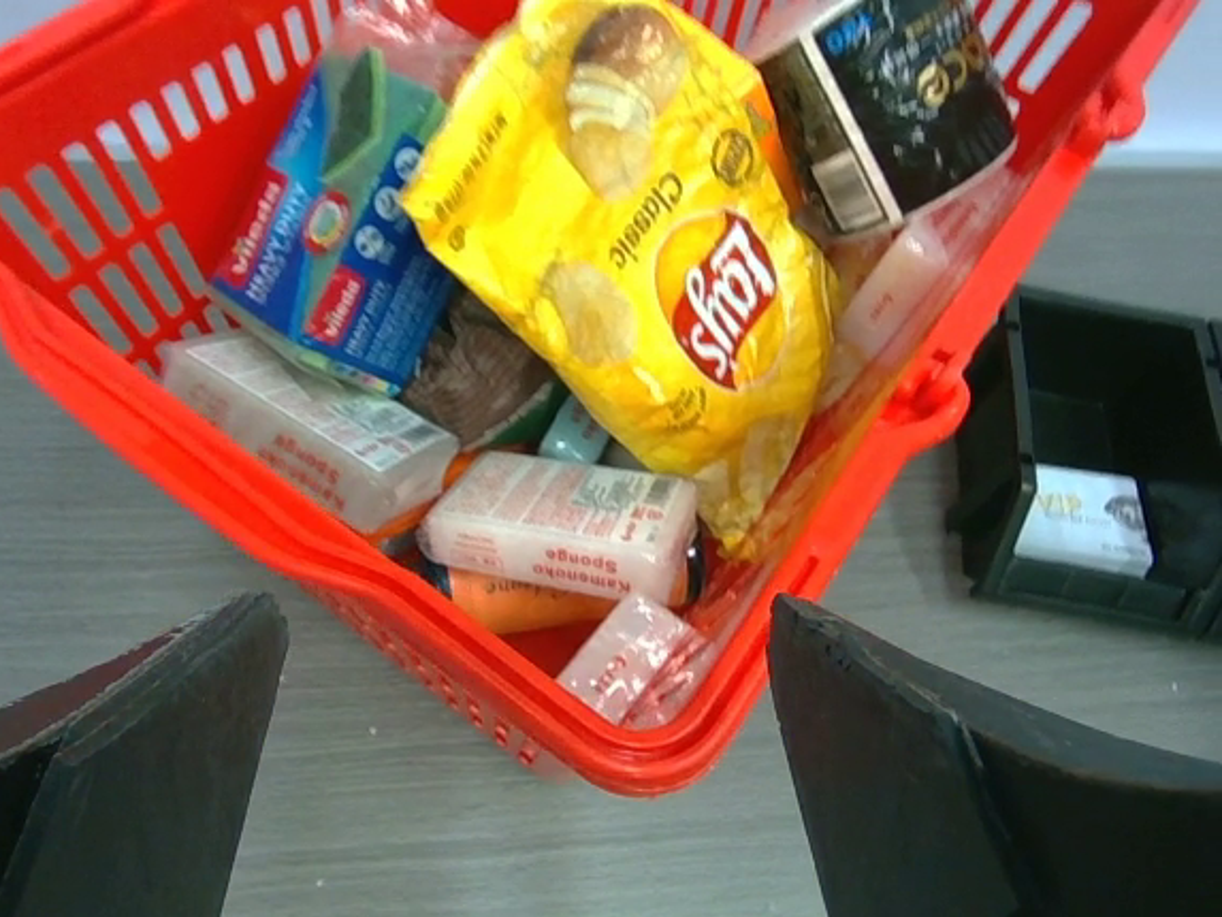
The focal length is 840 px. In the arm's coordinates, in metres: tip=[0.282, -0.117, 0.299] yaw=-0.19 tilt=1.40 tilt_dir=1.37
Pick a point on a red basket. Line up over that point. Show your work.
Red basket: at (67, 180)
Where the gripper would land: (512, 696)
Error right in the picture ≈ -0.164 m
Error up in the picture ≈ 0.200 m
Picture right, in the arm's axes = (cos(yaw), sin(yaw)) = (cos(-0.19), sin(-0.19)) = (0.982, -0.189)
Picture up, in the arm's axes = (-sin(yaw), cos(yaw)) = (0.189, 0.982)
Move = error right · picture right + error up · picture up = -0.164 · (0.982, -0.189) + 0.200 · (0.189, 0.982) = (-0.123, 0.227) m
Goal = tip + move = (0.282, -0.117) + (-0.123, 0.227) = (0.159, 0.110) m
Distance to move = √((-0.123)² + 0.227²) = 0.258 m
Lined up to begin with (within 0.02 m)? 0.258 ≥ 0.02, so no
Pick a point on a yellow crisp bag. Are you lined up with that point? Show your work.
Yellow crisp bag: at (598, 190)
Where the gripper would land: (512, 696)
Error right in the picture ≈ 0.035 m
Error up in the picture ≈ 0.237 m
Picture right, in the arm's axes = (cos(yaw), sin(yaw)) = (cos(-0.19), sin(-0.19)) = (0.982, -0.189)
Picture up, in the arm's axes = (-sin(yaw), cos(yaw)) = (0.189, 0.982)
Move = error right · picture right + error up · picture up = 0.035 · (0.982, -0.189) + 0.237 · (0.189, 0.982) = (0.079, 0.226) m
Goal = tip + move = (0.282, -0.117) + (0.079, 0.226) = (0.361, 0.109) m
Distance to move = √(0.079² + 0.226²) = 0.239 m
Lined up (within 0.02 m)? 0.239 ≥ 0.02, so no
